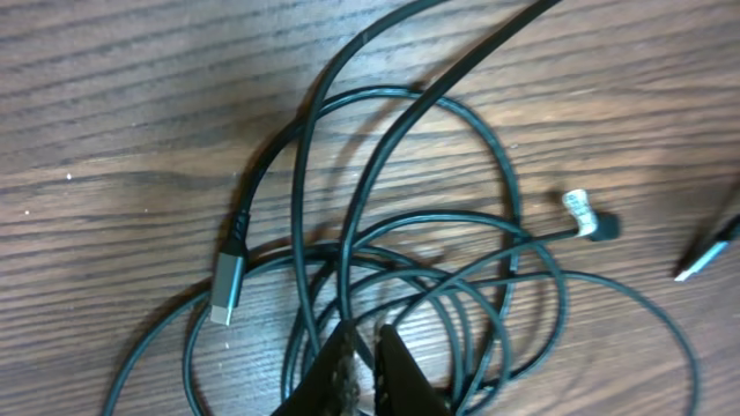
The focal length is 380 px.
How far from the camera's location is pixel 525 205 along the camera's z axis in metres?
0.17

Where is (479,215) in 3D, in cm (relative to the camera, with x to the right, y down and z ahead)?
(4.5, 0.3, 15.8)

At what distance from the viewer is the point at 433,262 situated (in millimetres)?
169

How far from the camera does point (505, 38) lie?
0.14m

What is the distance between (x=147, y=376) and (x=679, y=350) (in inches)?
11.17

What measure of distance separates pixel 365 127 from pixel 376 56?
0.03 m

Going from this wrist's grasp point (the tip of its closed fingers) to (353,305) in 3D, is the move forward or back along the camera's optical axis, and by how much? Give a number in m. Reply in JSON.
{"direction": "forward", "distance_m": 0.071}

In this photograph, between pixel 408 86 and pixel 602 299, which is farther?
pixel 602 299

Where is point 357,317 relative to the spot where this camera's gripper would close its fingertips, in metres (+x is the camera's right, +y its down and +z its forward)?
(-0.005, 0.015, 0.072)

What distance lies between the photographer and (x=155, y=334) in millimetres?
147

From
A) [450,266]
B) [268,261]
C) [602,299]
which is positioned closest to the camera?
[268,261]

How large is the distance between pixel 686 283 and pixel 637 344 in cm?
4.3

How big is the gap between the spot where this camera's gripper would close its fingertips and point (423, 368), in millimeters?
104

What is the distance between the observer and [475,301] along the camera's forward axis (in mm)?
179

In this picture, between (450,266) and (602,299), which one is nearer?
(450,266)

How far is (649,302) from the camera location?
0.649ft

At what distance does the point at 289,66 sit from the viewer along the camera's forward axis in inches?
5.28

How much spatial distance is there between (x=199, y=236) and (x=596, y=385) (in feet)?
0.74

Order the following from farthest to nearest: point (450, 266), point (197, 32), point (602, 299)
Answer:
1. point (602, 299)
2. point (450, 266)
3. point (197, 32)

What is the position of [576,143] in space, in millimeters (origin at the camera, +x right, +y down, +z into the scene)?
(91, -29, 166)

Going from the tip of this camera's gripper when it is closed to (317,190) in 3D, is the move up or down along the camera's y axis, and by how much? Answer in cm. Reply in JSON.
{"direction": "up", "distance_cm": 4.1}

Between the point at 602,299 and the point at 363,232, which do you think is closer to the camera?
the point at 363,232

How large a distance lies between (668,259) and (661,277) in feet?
0.04

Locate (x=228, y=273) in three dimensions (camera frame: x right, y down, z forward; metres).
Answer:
(-0.053, 0.024, 0.138)

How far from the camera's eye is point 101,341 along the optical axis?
5.84 inches

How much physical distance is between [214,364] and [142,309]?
3.8cm

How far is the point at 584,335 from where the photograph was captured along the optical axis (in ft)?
0.66
